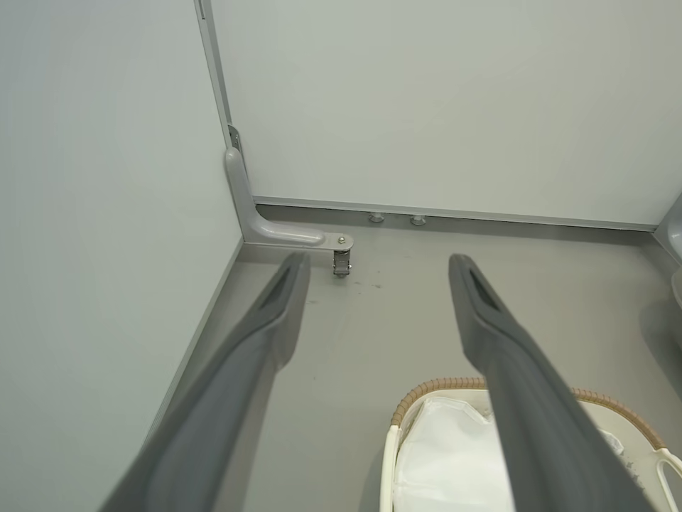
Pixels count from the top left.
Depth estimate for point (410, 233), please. Somewhere near 0.814 m.
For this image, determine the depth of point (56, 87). The camera is 0.255 m from point (56, 87).
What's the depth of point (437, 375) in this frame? It's roughly 0.559 m from the lens.
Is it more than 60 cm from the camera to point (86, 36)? No.
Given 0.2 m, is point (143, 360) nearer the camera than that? No.
